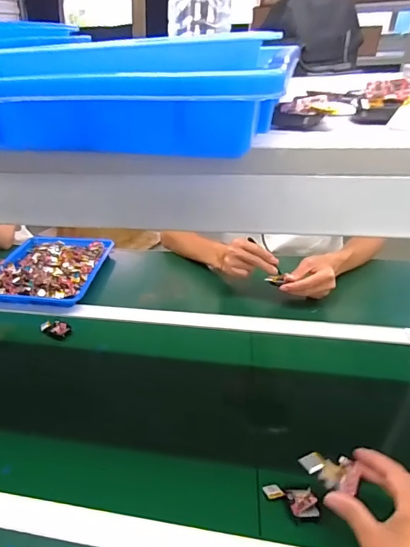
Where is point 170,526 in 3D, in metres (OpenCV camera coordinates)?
(-0.042, 0.278, 0.439)

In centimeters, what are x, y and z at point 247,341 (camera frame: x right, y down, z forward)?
(7.0, 14.0, 84.6)

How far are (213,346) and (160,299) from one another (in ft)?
0.64

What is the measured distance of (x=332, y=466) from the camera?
1.577 ft

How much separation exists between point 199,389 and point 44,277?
40.0 centimetres

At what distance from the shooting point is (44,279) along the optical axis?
85.3 cm

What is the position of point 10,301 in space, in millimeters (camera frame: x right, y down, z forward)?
(-414, 62, 824)

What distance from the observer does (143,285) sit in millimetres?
1004

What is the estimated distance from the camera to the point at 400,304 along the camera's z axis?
989 millimetres

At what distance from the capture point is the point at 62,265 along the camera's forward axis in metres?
0.94

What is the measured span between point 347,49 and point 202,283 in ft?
1.64

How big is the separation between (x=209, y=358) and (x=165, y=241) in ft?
1.17

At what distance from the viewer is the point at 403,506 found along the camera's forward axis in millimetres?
420

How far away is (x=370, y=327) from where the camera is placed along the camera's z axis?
0.82 metres

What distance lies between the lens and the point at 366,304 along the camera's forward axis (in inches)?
39.71

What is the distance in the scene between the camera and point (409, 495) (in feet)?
1.40
